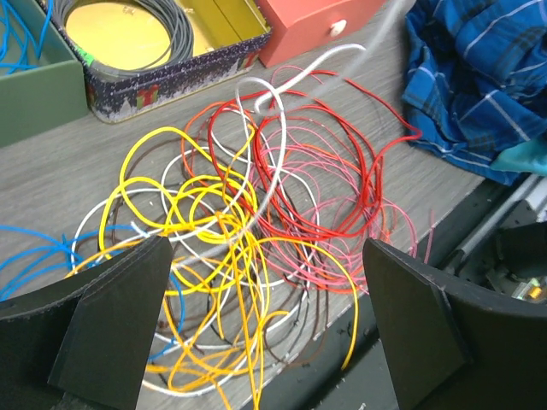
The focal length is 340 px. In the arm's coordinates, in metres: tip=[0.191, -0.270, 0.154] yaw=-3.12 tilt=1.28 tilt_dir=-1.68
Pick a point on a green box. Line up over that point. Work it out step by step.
Green box: at (43, 97)
Where the gripper would land: (203, 286)
Gap right in the picture ≈ -0.125 m
Gap up in the picture ≈ 0.112 m
Picture right, in the arm's axes = (cos(yaw), sin(yaw)) = (cos(-3.12), sin(-3.12)) = (-1.000, -0.022)
Picture up, in the arm's axes = (-sin(yaw), cos(yaw)) = (0.022, -1.000)
Move = gap right · picture right + gap up · picture up = -0.125 · (-1.000, -0.022) + 0.112 · (0.022, -1.000) = (0.127, -0.109) m
Target = tip + move = (0.191, -0.270) + (0.127, -0.109) = (0.318, -0.379) m
Length of the move = √(0.127² + (-0.109)²) = 0.167 m
Lined up before the move (within 0.02 m)? 0.167 ≥ 0.02, so no
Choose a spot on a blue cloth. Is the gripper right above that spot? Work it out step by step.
Blue cloth: at (475, 94)
Where the gripper would land: (203, 286)
Gap right in the picture ≈ 0.318 m
Gap up in the picture ≈ 0.248 m
Picture right, in the arm's axes = (cos(yaw), sin(yaw)) = (cos(-3.12), sin(-3.12)) = (-1.000, -0.022)
Picture up, in the arm's axes = (-sin(yaw), cos(yaw)) = (0.022, -1.000)
Move = gap right · picture right + gap up · picture up = 0.318 · (-1.000, -0.022) + 0.248 · (0.022, -1.000) = (-0.313, -0.255) m
Target = tip + move = (0.191, -0.270) + (-0.313, -0.255) = (-0.122, -0.525) m
Length of the move = √((-0.313)² + (-0.255)²) = 0.404 m
Lined up (within 0.02 m)? 0.404 ≥ 0.02, so no
